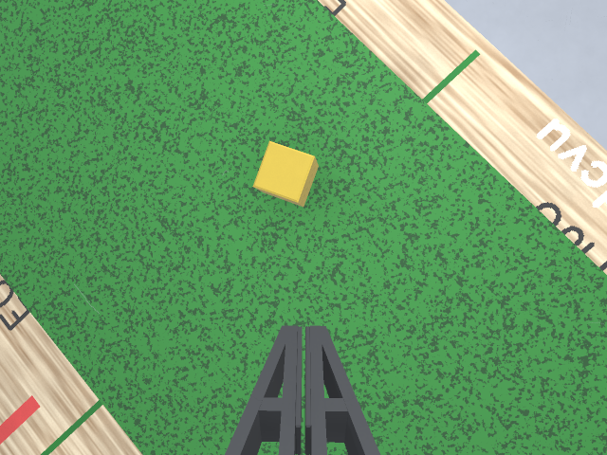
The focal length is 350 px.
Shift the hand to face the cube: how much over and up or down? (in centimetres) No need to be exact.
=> Move the gripper 1 centimetre to the left and 1 centimetre up.
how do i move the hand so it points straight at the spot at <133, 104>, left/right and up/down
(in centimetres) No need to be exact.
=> It needs 13 centimetres to the left and 3 centimetres up.
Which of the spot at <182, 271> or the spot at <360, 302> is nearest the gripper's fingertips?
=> Closest is the spot at <360, 302>.
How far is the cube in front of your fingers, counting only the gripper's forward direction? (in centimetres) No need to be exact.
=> That'd be 12 centimetres.
